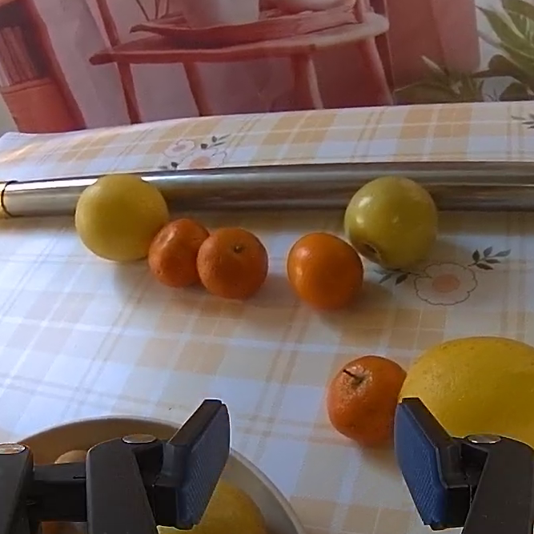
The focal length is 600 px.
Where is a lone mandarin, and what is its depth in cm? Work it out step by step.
Location: (366, 399)
Edge pixels: (352, 440), (373, 355)
Span in the image = √((373 - 352)² + (440 - 355)²) = 88 px
Real span ≈ 3.5 cm
Depth = focal length × real span / span in the image = 600 × 3.5 / 88 = 23.9 cm
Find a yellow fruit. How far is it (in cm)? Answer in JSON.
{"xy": [222, 527], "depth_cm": 18.6}
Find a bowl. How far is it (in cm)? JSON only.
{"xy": [286, 512], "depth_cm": 19.5}
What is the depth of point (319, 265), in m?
0.289
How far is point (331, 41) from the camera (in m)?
0.729
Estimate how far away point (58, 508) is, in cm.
8.2
